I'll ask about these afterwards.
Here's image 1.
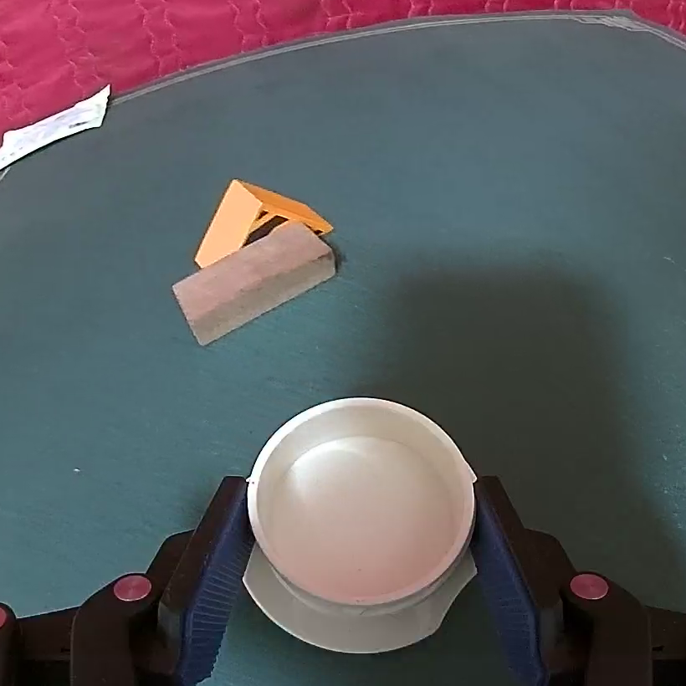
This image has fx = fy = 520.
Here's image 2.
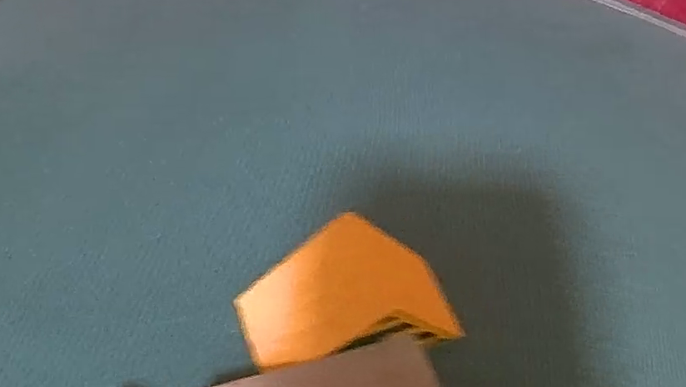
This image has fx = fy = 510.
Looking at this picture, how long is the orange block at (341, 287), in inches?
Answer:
2.1
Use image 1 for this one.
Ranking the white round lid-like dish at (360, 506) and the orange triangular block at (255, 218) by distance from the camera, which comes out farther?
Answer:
orange triangular block
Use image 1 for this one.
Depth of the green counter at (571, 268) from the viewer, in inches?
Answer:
7.4
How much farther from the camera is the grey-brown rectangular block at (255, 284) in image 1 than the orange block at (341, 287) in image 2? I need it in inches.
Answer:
2.3
